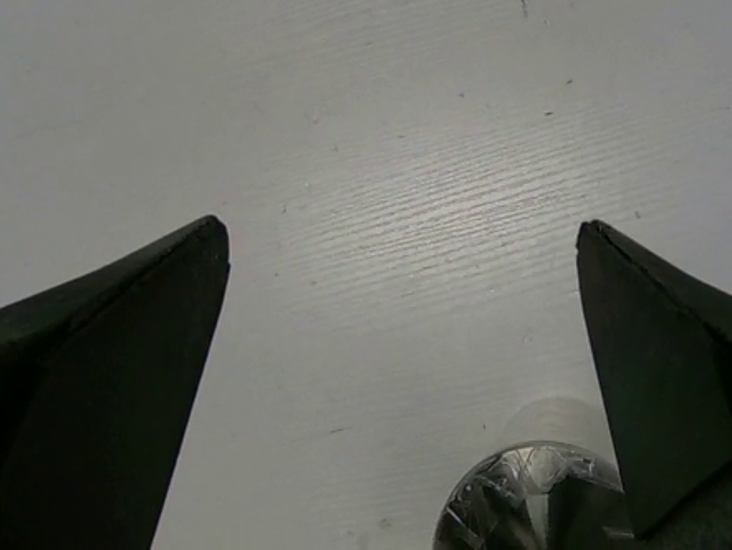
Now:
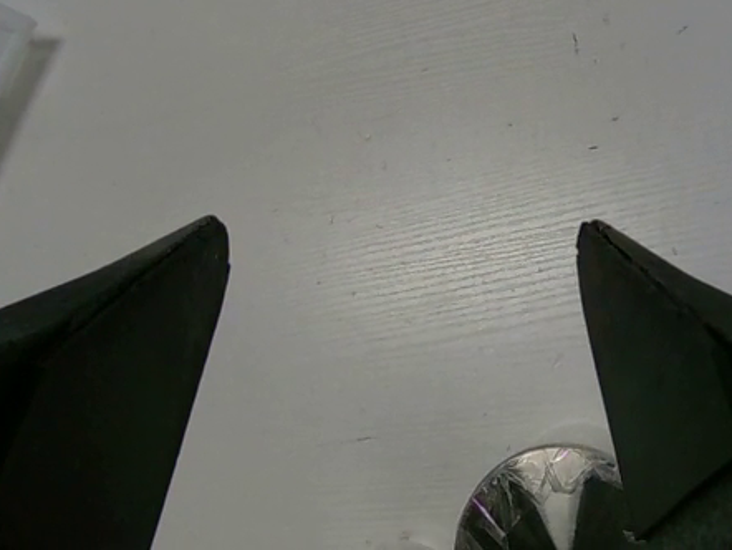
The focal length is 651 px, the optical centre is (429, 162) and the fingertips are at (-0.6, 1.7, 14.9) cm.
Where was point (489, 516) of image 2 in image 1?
[462, 523]
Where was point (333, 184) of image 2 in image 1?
[283, 171]
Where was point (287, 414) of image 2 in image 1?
[257, 412]
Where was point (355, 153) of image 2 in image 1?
[303, 136]
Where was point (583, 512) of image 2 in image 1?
[561, 510]
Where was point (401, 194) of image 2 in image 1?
[355, 176]
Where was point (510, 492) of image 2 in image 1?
[485, 498]
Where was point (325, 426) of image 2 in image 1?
[297, 421]
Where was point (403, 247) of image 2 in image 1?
[361, 231]
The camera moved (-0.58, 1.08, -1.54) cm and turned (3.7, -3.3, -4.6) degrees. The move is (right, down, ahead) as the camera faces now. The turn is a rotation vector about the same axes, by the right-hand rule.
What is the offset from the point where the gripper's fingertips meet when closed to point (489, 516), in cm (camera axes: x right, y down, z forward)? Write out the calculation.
In image 1: (462, 523)
Lens distortion: small
With the camera's turn undone = (462, 523) rotated by (-3.7, 3.3, 4.6) degrees = (470, 585)
Disparity in y = 585 - 516 = 69 px
Pixels from centre = 585 - 162 = 423 px
Depth = (focal length * move down - pixels from centre * move ahead) / disparity = (651 * 1.08 - 423 * (-1.54)) / 69 = (703.08 - (-651.42)) / 69 = 1354.5 / 69 = 19.6 cm
Right of the camera = (x - centre x) * depth / focal length = (489 - 429) * 19.6 / 651 = 1.8 cm
Down from the camera = (y - centre y) * depth / focal length = (516 - 162) * 19.6 / 651 = 10.7 cm
Offset = (right, down, depth) - fingertips = (1.8, 10.7, 19.6) - (-0.6, 1.7, 14.9) = (2.4, 9.0, 4.7) cm
Is that point where the fingertips would close? no
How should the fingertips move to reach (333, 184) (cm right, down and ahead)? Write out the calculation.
In image 1: (283, 171)
Lens distortion: small
With the camera's turn undone = (283, 171) rotated by (-3.7, 3.3, 4.6) degrees = (320, 203)
Disparity in y = 203 - 184 = 19 px
Pixels from centre = 203 - 162 = 41 px
Depth = (focal length * move down - pixels from centre * move ahead) / disparity = (651 * 1.08 - 41 * (-1.54)) / 19 = (703.08 - (-63.14)) / 19 = 766.22 / 19 = 40.3 cm
Right of the camera = (x - centre x) * depth / focal length = (333 - 429) * 40.3 / 651 = -5.9 cm
Down from the camera = (y - centre y) * depth / focal length = (184 - 162) * 40.3 / 651 = 1.4 cm
Offset = (right, down, depth) - fingertips = (-5.9, 1.4, 40.3) - (-0.6, 1.7, 14.9) = (-5.3, -0.3, 25.4) cm
Is that point where the fingertips would close? no
